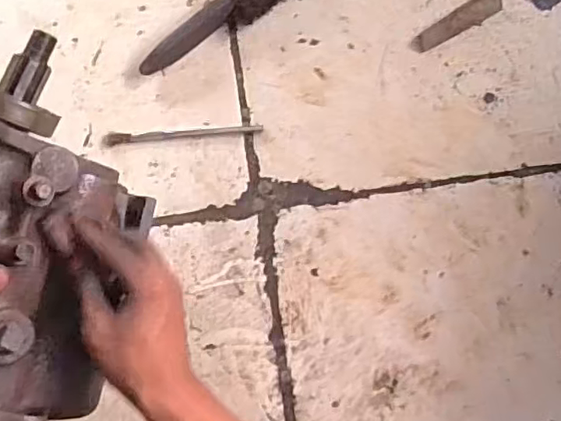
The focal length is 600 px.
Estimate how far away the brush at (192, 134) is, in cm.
65.2
